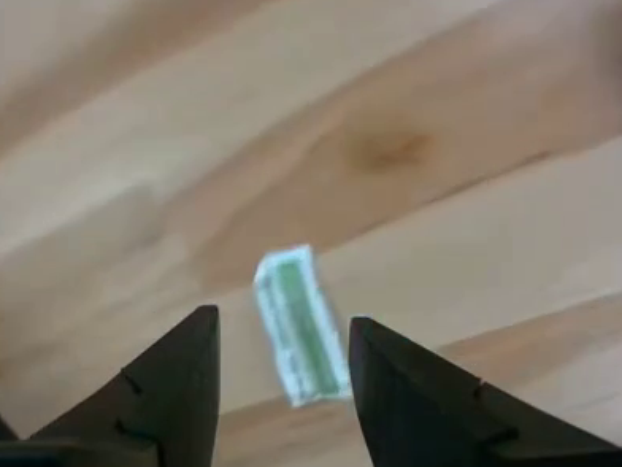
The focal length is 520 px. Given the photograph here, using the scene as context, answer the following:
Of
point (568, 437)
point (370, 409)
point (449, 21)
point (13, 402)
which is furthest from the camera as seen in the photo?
point (13, 402)

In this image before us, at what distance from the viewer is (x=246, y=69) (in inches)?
5.35

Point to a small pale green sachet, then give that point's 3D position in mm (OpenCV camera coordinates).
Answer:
(297, 326), at (-5, 30, 167)

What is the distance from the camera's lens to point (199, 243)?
158 millimetres

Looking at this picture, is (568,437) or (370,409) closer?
(568,437)

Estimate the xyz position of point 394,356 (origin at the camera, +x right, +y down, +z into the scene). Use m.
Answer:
(0.014, 0.021, 0.088)

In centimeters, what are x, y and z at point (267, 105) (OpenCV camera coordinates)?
(-1.2, -3.4, 14.0)

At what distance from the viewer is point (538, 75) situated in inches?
5.28

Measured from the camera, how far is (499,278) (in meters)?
0.157

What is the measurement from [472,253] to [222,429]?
110 mm

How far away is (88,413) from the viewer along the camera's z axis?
0.199 ft

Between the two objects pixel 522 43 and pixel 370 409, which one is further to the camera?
pixel 522 43

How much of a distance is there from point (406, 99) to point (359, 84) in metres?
0.013

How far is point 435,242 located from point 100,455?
4.95 inches

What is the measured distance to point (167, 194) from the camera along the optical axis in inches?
5.98

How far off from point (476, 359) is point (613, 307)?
0.132 ft

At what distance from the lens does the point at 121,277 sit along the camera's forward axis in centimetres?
16.5

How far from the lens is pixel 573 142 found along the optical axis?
5.53 inches
